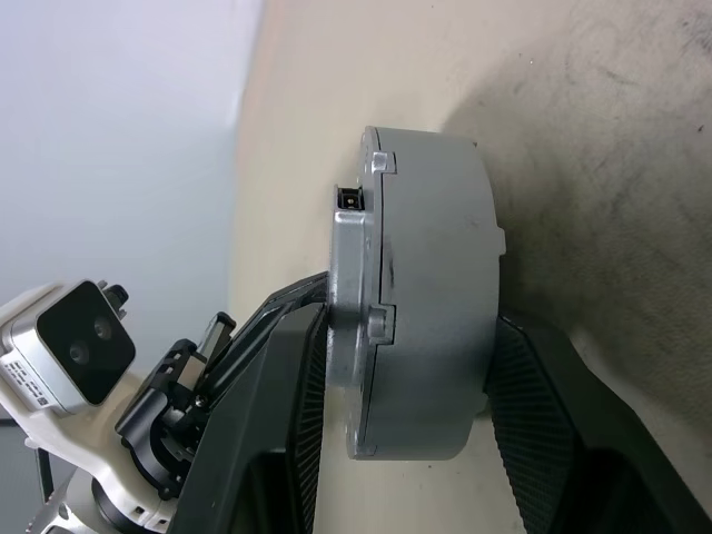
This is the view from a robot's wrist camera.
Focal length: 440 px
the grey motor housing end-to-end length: 75 millimetres
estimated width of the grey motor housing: 34 millimetres
